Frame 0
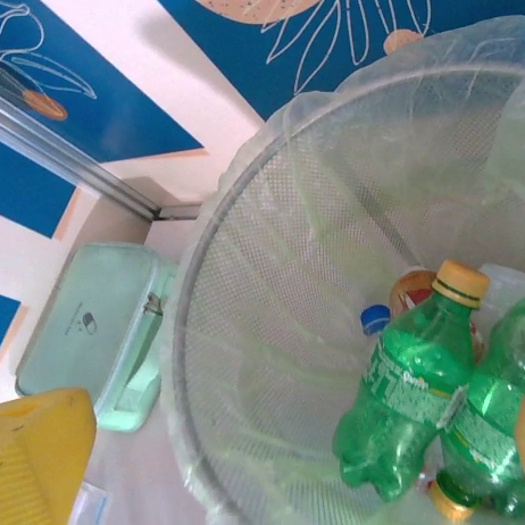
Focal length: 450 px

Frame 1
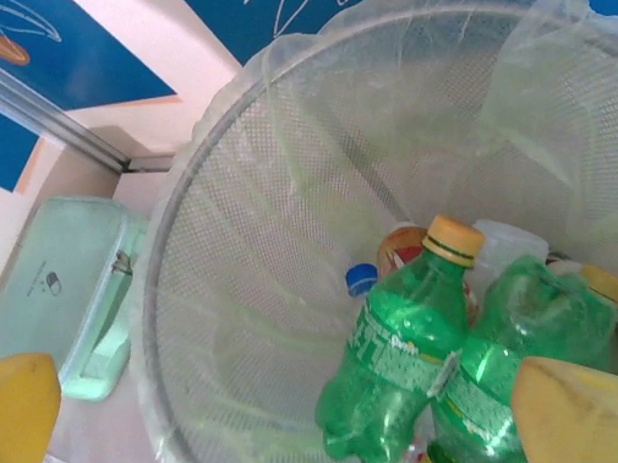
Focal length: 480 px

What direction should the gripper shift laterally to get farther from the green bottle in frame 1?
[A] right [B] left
[B] left

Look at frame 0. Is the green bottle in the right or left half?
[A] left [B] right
[B] right

